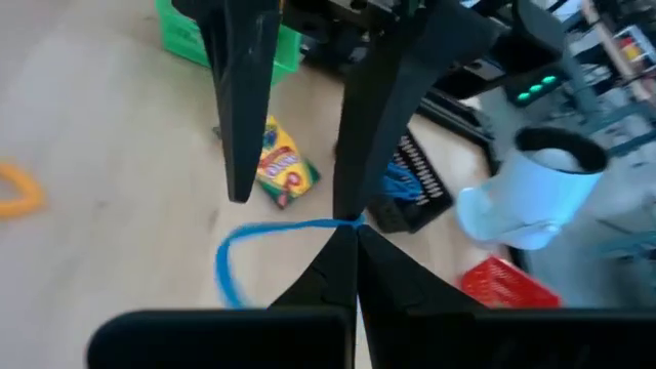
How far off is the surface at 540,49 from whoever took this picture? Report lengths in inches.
roughly 5.0in

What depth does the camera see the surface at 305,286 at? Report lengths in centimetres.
roughly 6.5cm

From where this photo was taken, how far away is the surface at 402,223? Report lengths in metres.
roughly 0.380m

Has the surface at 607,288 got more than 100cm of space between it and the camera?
yes

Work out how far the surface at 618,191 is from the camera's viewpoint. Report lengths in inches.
roughly 141.5in

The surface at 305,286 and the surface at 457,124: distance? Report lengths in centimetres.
roughly 62.3cm

